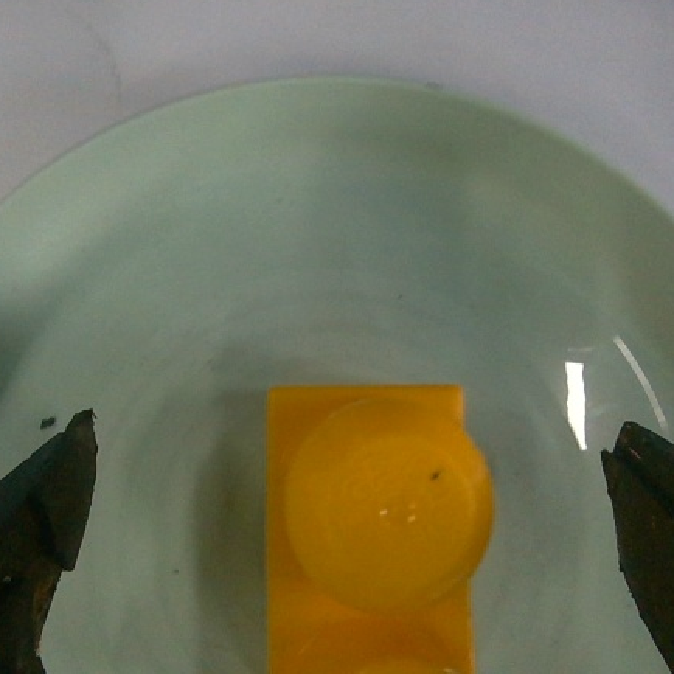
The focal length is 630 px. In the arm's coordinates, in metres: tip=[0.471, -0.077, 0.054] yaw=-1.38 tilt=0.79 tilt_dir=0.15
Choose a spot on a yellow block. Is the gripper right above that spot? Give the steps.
Yellow block: pixel (379, 519)
Where the gripper would land: (346, 458)
Offset right in the picture ≈ 0.001 m
Offset up in the picture ≈ -0.008 m
Picture right, in the arm's axes = (cos(yaw), sin(yaw)) = (cos(-1.38), sin(-1.38)) = (0.190, -0.982)
Picture up, in the arm's axes = (-sin(yaw), cos(yaw)) = (0.982, 0.190)
Move = offset right · picture right + offset up · picture up = 0.001 · (0.190, -0.982) + (-0.008) · (0.982, 0.190) = (-0.008, -0.003) m
New position = tip + move = (0.471, -0.077) + (-0.008, -0.003) = (0.463, -0.080) m
Length of the move = √((-0.008)² + (-0.003)²) = 0.009 m
Lined up (within 0.02 m)? 0.009 < 0.02, so yes
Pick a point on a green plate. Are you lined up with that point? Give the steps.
Green plate: pixel (249, 193)
Where the gripper would land: (346, 458)
Offset right in the picture ≈ -0.016 m
Offset up in the picture ≈ 0.056 m
Picture right, in the arm's axes = (cos(yaw), sin(yaw)) = (cos(-1.38), sin(-1.38)) = (0.190, -0.982)
Picture up, in the arm's axes = (-sin(yaw), cos(yaw)) = (0.982, 0.190)
Move = offset right · picture right + offset up · picture up = -0.016 · (0.190, -0.982) + 0.056 · (0.982, 0.190) = (0.052, 0.026) m
New position = tip + move = (0.471, -0.077) + (0.052, 0.026) = (0.523, -0.051) m
Length of the move = √(0.052² + 0.026²) = 0.058 m
Lined up (within 0.02 m)? 0.058 ≥ 0.02, so no
